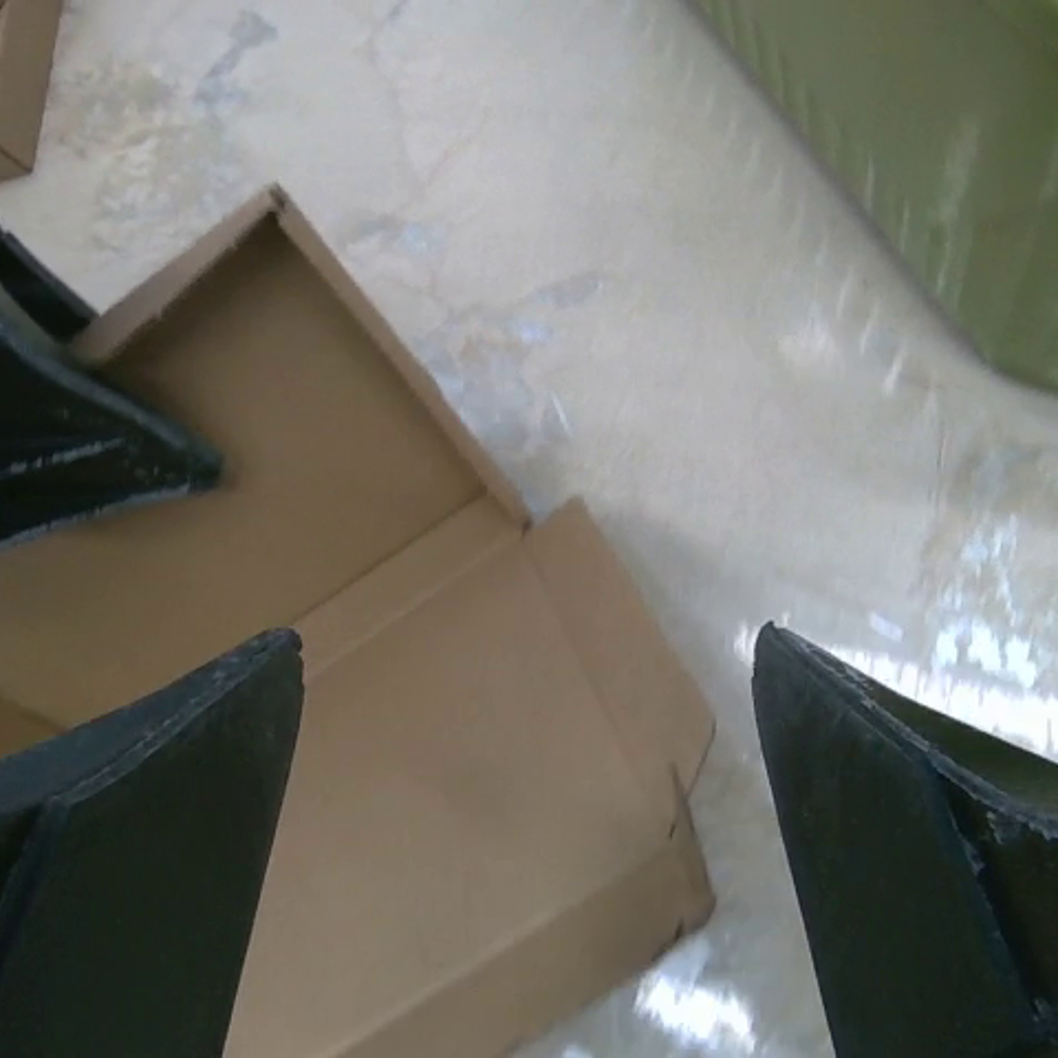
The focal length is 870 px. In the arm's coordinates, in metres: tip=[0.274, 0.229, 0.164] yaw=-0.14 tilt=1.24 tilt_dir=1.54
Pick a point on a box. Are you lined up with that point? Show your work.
Box: at (545, 693)
Spot straight below the gripper: (664, 745)
Error right in the image ≈ -0.032 m
Error up in the image ≈ 0.014 m
Image right, in the arm's axes = (cos(yaw), sin(yaw)) = (cos(-0.14), sin(-0.14)) = (0.990, -0.140)
Image up, in the arm's axes = (-sin(yaw), cos(yaw)) = (0.140, 0.990)
Move = error right × image right + error up × image up = -0.032 × (0.990, -0.140) + 0.014 × (0.140, 0.990) = (-0.030, 0.018) m
Goal = tip + move = (0.274, 0.229) + (-0.030, 0.018) = (0.244, 0.247) m
Distance to move = √((-0.030)² + 0.018²) = 0.035 m
Lined up (within 0.02 m)? 0.035 ≥ 0.02, so no
